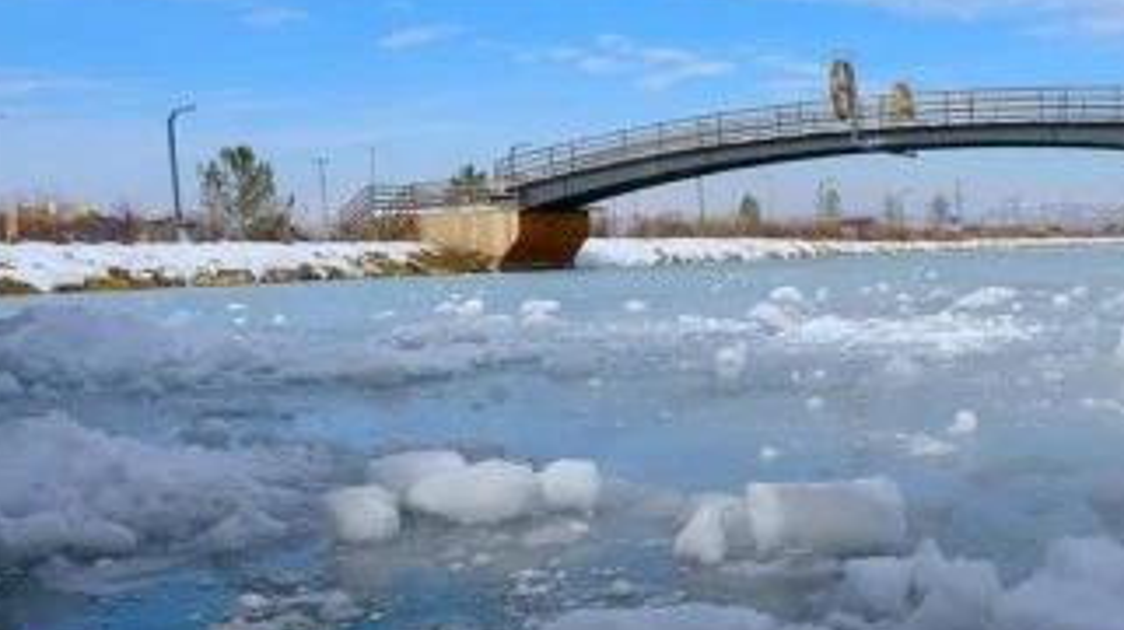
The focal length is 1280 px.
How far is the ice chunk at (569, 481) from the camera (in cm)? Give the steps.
Endpoints: (536, 483), (602, 483)
Real span ~ 16.2 cm
Span in pixels = 602 - 536 = 66 px
Depth = focal length * real span / span in pixels = 1280 * 16.2 / 66 = 314.2 cm
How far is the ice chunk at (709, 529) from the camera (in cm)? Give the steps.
Endpoints: (673, 541), (754, 541)
Real span ~ 16.9 cm
Span in pixels = 754 - 673 = 81 px
Depth = focal length * real span / span in pixels = 1280 * 16.9 / 81 = 267.1 cm
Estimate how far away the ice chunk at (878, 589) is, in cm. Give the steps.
Endpoints: (843, 585), (911, 585)
Real span ~ 12.1 cm
Span in pixels = 911 - 843 = 68 px
Depth = focal length * real span / span in pixels = 1280 * 12.1 / 68 = 227.8 cm
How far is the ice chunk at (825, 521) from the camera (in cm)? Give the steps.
Endpoints: (747, 521), (905, 513)
Real span ~ 33.5 cm
Span in pixels = sqrt((905 - 747)**2 + (521 - 513)**2) = 158 px
Depth = focal length * real span / span in pixels = 1280 * 33.5 / 158 = 271.4 cm
